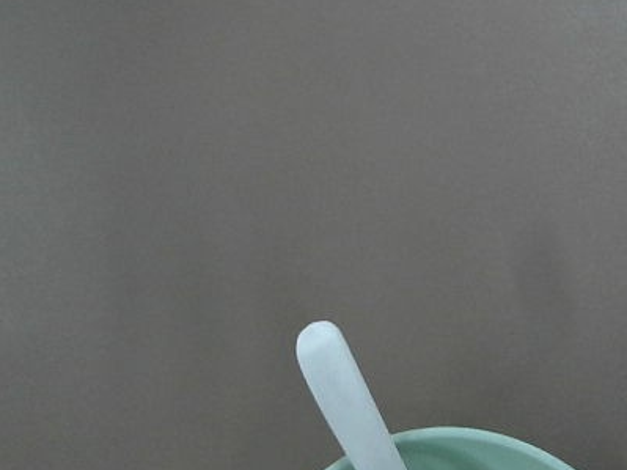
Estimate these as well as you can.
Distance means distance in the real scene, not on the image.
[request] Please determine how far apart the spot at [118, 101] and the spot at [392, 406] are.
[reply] 21.8 centimeters.
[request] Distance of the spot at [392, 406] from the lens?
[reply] 29.2 centimeters.
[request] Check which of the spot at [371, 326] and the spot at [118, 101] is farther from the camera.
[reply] The spot at [118, 101].
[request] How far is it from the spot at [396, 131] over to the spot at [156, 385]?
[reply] 15.9 centimeters.
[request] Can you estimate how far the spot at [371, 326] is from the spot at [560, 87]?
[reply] 13.5 centimeters.
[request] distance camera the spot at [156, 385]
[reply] 32.9 centimeters.
